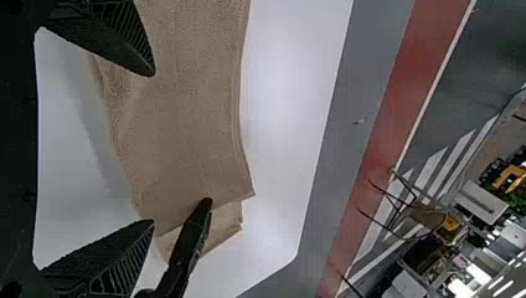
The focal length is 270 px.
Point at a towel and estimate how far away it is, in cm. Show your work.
Pixel: (174, 108)
Endpoints: (111, 123), (239, 120)
Span in the image = √((239 − 111)² + (123 − 120)²) = 128 px
Real span ≈ 16.0 cm
Distance from the camera = focal length × real span ÷ span in the image = 270 × 16.0 ÷ 128 = 33.8 cm
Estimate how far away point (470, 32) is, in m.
2.587
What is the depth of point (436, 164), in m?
4.568
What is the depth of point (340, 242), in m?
3.900
